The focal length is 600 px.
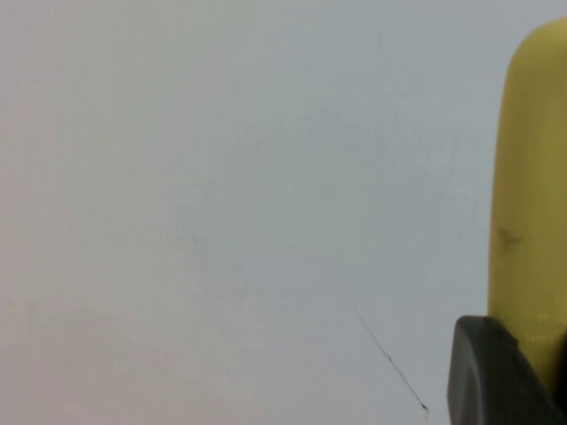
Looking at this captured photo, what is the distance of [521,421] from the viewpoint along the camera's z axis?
0.251 ft

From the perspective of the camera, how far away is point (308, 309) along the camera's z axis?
0.302m

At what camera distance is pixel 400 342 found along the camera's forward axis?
1.103 feet

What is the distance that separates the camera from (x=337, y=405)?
0.323 meters

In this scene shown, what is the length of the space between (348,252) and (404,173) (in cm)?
5.2

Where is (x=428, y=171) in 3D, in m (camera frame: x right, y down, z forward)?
(0.077, -0.022, 0.321)

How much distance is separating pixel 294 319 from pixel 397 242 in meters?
0.072

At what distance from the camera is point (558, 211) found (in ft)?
0.342

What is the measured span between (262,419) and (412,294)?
4.11 inches

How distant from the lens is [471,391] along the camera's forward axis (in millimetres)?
96

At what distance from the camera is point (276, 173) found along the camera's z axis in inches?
11.16

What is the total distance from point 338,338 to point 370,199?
7.5 cm

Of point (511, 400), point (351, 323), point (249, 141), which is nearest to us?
point (511, 400)

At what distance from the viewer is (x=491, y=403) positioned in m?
0.081

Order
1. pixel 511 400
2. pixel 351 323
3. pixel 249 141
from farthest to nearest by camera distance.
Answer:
pixel 351 323 → pixel 249 141 → pixel 511 400

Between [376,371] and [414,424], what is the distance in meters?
0.044

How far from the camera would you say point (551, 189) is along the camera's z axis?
0.338 feet

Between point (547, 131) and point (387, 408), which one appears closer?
point (547, 131)

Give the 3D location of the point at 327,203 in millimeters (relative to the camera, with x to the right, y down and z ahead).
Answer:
(22, -5, 300)

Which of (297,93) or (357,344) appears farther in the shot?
(357,344)

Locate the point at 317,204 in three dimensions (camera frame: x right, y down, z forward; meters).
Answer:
(0.017, -0.004, 0.297)

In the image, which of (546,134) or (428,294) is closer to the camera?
(546,134)

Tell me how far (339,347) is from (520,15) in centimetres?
19.3
